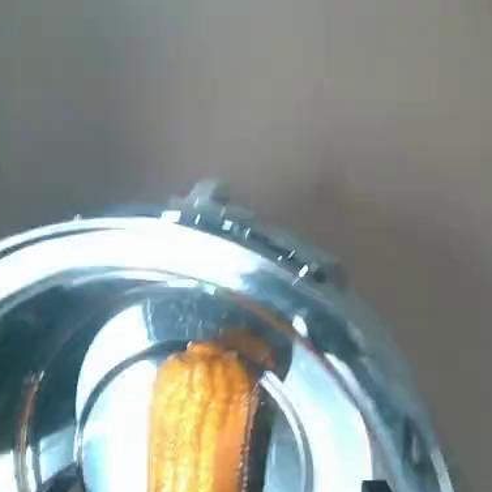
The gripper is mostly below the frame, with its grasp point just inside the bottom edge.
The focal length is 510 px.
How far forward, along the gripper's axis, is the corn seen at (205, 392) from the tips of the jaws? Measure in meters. Approx. 0.067 meters.
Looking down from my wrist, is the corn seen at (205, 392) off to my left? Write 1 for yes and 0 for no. 1
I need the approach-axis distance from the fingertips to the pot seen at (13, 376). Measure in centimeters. Approx. 10.6 centimeters.
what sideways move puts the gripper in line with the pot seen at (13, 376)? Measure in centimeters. 11.5 centimeters to the left.
